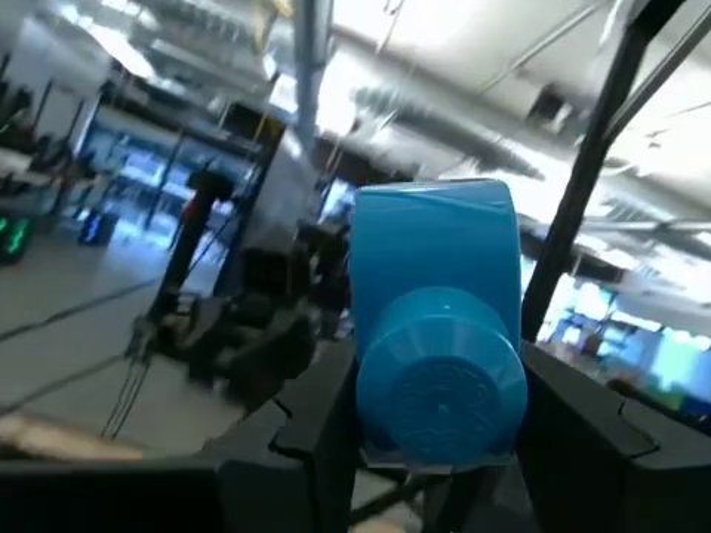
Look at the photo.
<question>Does the gap between the lens and the surface at [576, 415] exceed 4.5 centimetres?</question>
<answer>Yes.</answer>
<question>Compute the depth of the surface at [496, 111] in camera coordinates. Measure in cm. No need to be exact. Write numbers in words.</question>
<answer>Four hundred twenty-nine centimetres.</answer>
<question>How much distance separates the camera from the surface at [150, 150] (cm)? No need to be exact. Write numbers in words.</question>
<answer>Five hundred thirty-six centimetres.</answer>
<question>Now determine: the surface at [445, 373] or the surface at [634, 338], which is farther from the camera?</question>
<answer>The surface at [634, 338].</answer>
<question>Tell me whether the surface at [224, 282] is closer to the camera than the surface at [240, 427].</question>
<answer>No.</answer>
<question>How far apart, point to point, are the surface at [576, 415] and the surface at [496, 111] (cm)? No need to be exact. Write numbers in words.</question>
<answer>Four hundred sixty-three centimetres.</answer>
